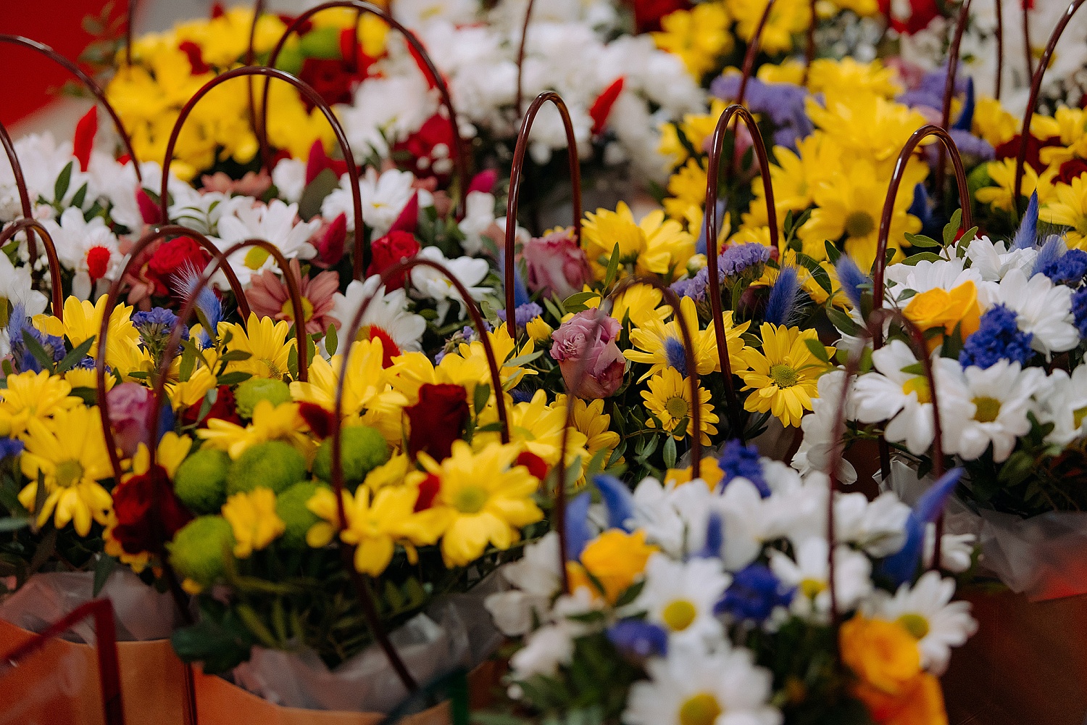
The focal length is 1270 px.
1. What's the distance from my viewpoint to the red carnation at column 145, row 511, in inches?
Approx. 26.4 inches
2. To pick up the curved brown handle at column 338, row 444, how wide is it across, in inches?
Approx. 3.5 inches
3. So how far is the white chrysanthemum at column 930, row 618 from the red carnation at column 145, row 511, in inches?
Approx. 15.9 inches
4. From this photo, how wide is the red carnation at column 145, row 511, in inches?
Approx. 1.9 inches
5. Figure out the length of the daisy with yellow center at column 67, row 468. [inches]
Approx. 2.7 inches
